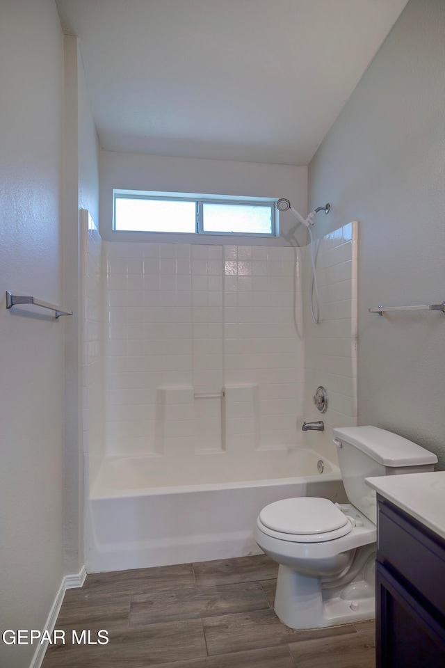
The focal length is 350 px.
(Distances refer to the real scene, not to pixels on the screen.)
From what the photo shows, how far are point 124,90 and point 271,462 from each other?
2591mm

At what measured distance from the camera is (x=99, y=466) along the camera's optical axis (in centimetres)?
217

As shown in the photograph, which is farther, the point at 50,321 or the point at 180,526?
the point at 180,526

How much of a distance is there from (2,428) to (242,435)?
1.86 m

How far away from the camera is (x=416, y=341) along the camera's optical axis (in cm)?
156

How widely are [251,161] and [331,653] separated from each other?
2903mm

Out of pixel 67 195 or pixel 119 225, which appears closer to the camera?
pixel 67 195

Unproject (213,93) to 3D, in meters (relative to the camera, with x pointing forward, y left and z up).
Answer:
(2.04, 0.05, 1.40)

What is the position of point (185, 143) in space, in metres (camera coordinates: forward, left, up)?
(2.47, 0.26, 1.34)

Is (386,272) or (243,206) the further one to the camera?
(243,206)

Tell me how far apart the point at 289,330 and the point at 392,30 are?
1.81m

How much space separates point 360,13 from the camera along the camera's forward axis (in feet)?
5.33

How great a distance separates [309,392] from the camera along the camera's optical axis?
2668mm

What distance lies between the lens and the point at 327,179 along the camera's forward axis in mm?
2422

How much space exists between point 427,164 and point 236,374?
1.75 m

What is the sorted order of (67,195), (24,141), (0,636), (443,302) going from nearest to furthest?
1. (0,636)
2. (24,141)
3. (443,302)
4. (67,195)

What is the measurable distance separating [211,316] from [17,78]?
1.77 meters

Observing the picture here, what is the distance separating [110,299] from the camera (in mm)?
2518

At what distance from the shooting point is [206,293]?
2645 mm

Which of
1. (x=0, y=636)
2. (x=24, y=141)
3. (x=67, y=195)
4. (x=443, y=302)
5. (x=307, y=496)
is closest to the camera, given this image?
(x=0, y=636)

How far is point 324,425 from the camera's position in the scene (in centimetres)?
236

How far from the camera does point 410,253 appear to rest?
1610 mm

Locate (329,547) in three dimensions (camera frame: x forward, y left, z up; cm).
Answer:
(139, -42, -85)
